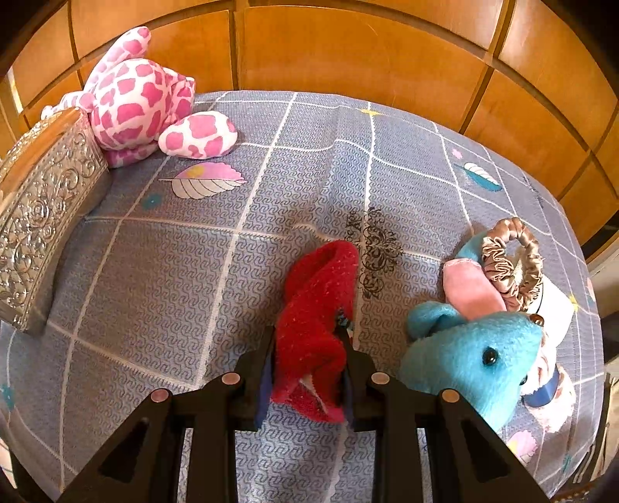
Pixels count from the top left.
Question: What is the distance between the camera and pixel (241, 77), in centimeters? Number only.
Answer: 28.5

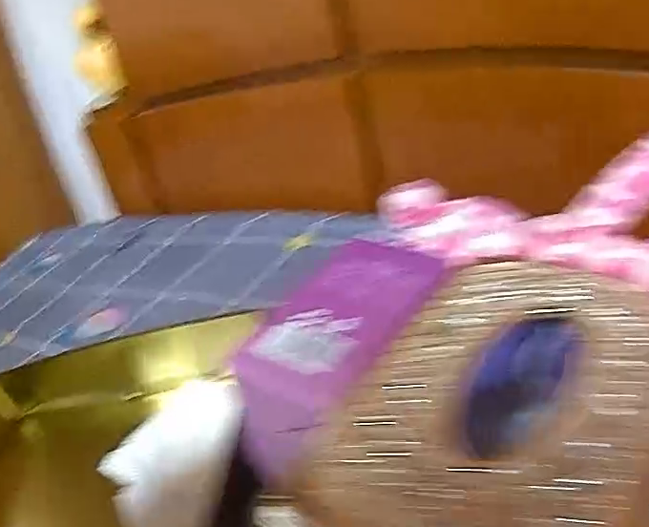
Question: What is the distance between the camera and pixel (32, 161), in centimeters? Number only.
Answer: 196.9

